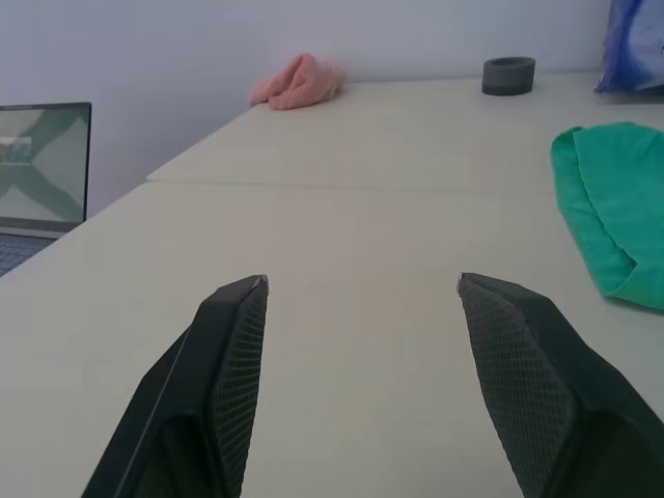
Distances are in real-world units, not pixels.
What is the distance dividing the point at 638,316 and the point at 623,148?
0.577 feet

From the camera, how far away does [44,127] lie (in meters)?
0.72

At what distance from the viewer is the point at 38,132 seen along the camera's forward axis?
2.367 ft

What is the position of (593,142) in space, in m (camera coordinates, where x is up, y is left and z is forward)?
(0.087, -0.210, 0.325)

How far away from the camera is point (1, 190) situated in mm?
747

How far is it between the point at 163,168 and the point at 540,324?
503mm

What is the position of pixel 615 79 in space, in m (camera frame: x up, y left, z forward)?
(0.185, -0.304, 0.433)

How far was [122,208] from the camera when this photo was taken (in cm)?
40.9

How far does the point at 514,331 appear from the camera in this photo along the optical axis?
2.89 inches

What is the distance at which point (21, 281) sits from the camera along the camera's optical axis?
312mm

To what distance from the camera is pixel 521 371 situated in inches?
2.77

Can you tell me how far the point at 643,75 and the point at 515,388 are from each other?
495 mm

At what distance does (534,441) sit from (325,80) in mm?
600

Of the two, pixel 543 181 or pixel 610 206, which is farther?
pixel 543 181

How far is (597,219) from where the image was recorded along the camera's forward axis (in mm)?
264

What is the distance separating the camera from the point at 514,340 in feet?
0.24

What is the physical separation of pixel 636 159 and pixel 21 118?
91.4 cm

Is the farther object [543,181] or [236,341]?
[543,181]

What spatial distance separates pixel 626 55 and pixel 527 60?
0.12 m

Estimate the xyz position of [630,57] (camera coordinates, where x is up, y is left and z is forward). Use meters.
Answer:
(0.200, -0.307, 0.417)

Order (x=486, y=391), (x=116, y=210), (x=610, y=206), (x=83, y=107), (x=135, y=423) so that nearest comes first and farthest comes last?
(x=135, y=423), (x=486, y=391), (x=610, y=206), (x=116, y=210), (x=83, y=107)

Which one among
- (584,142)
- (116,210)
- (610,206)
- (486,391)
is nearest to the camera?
(486,391)

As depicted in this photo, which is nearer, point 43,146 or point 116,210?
point 116,210
